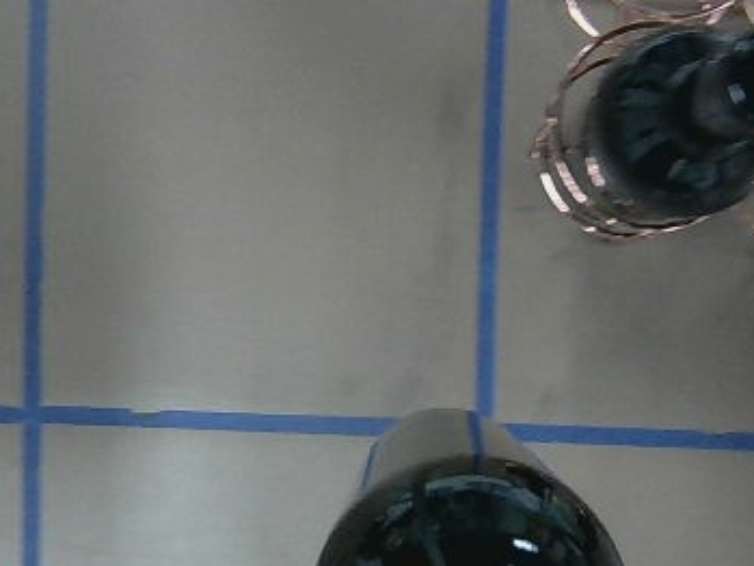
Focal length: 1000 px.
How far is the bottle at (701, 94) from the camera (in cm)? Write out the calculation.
Real size ≈ 6.7 cm
Opposite edges: (698, 30), (707, 215)
Size in pixels = √((707 - 698)² + (215 - 30)²) = 185 px
Depth = focal length · real size / size in pixels = 1000 · 6.7 / 185 = 36.2 cm
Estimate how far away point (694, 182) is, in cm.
36.3
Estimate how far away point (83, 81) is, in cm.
52.9
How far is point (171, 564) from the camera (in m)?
0.544
